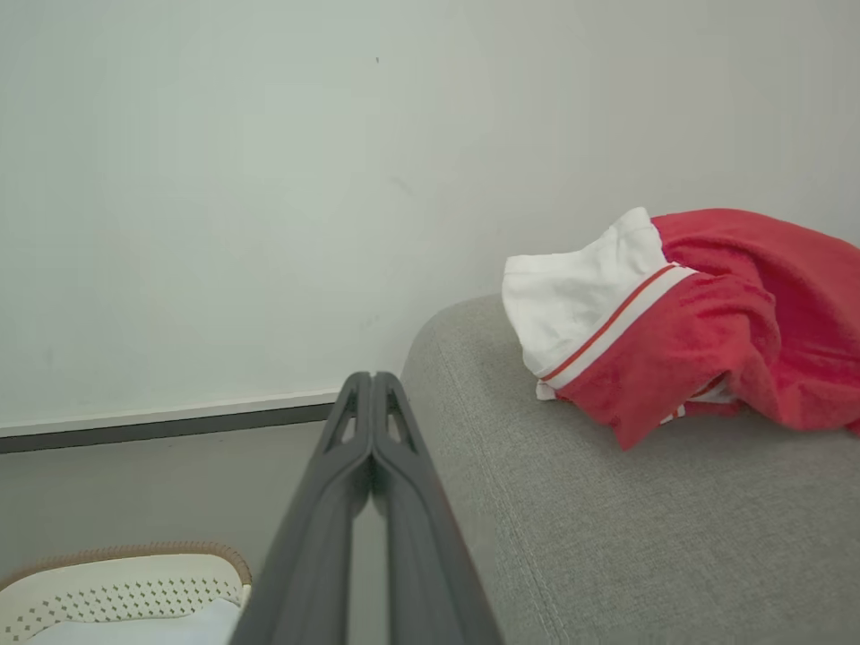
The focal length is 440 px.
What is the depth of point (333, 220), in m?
0.672
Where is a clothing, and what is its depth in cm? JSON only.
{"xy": [716, 310], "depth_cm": 20.6}
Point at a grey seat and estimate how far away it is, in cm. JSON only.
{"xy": [760, 531], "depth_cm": 20.3}
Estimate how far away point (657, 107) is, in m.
0.611
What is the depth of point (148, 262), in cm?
68.9
